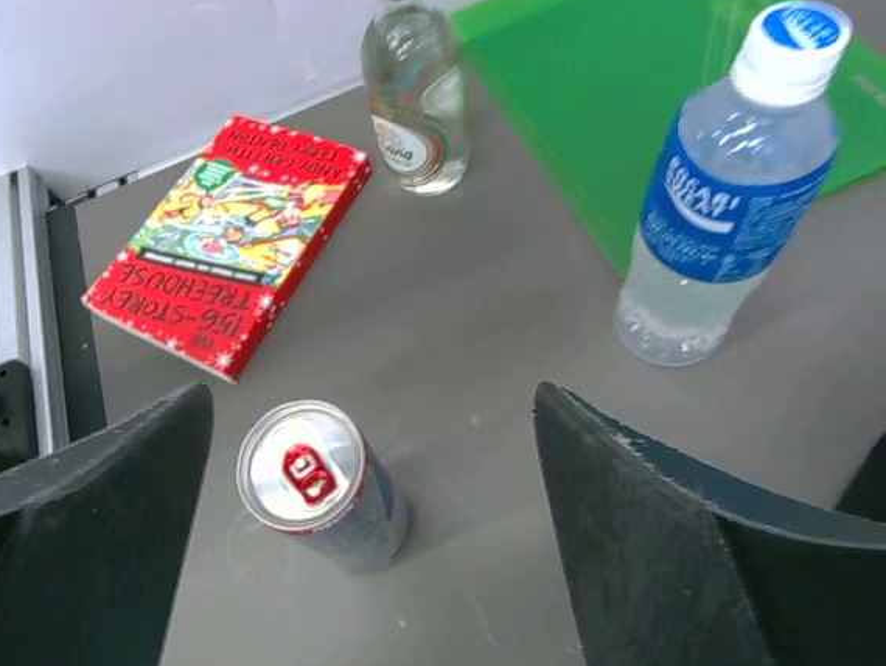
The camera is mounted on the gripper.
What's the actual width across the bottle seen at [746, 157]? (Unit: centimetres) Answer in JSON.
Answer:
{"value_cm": 6}
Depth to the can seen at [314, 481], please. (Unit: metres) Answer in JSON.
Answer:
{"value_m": 0.23}
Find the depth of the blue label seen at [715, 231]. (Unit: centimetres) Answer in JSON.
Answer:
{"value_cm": 25}
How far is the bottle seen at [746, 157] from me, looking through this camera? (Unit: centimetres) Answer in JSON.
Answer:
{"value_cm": 23}
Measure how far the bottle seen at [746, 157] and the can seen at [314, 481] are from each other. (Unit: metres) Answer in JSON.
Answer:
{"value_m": 0.20}
